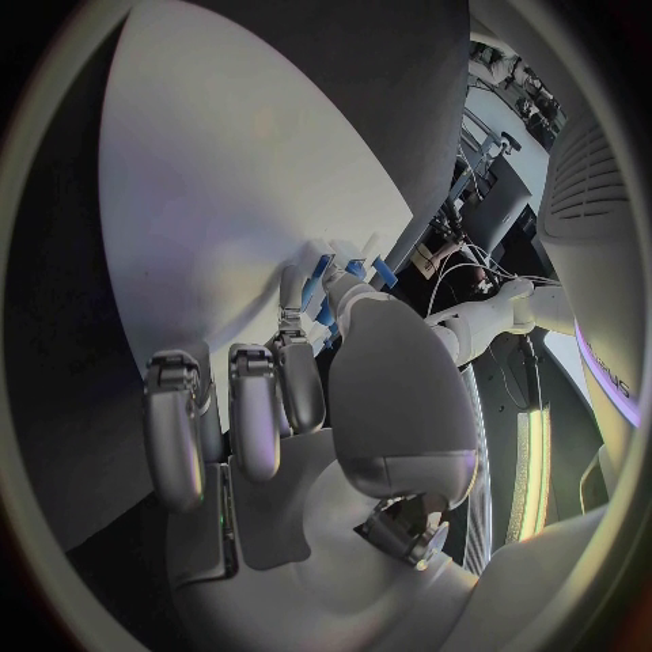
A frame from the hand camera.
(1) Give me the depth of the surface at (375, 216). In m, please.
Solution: Somewhere near 0.174 m.
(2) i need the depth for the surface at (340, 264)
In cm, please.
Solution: 14.5 cm or so.
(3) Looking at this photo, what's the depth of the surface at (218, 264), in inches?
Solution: 3.0 in.
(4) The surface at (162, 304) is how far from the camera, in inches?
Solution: It's roughly 2.4 in from the lens.
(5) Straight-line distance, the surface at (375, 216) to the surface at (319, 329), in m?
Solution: I get 0.158 m.
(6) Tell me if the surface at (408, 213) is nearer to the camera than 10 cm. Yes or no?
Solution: no
